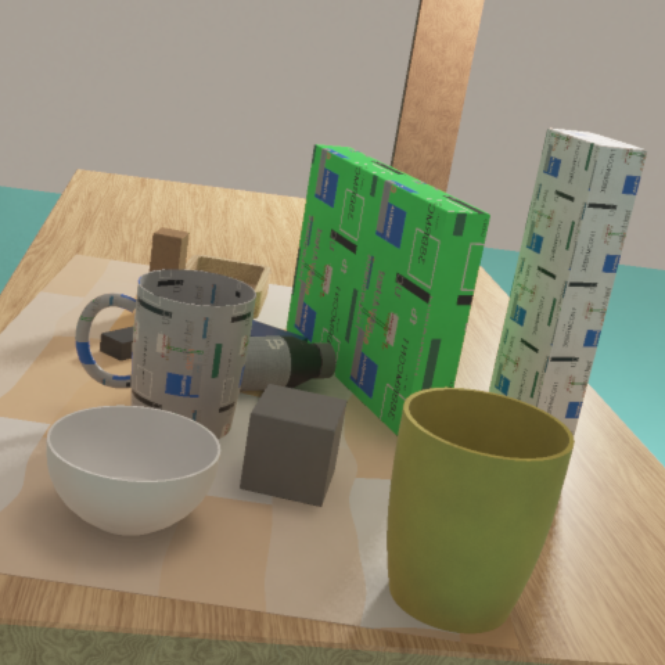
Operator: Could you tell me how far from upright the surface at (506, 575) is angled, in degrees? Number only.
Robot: 8
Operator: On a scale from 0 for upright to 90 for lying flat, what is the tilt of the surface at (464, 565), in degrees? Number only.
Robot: 7
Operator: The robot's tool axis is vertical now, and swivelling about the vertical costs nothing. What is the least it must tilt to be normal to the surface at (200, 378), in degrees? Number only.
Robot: 87
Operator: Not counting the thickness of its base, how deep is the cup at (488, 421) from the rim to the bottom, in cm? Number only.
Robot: 10.8
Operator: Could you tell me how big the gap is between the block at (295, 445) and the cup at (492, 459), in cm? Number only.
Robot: 6.7
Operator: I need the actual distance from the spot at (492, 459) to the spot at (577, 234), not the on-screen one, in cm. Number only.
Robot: 23.6
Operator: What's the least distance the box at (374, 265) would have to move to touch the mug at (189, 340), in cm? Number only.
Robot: 11.9
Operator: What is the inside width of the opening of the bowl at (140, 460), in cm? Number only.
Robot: 9.8
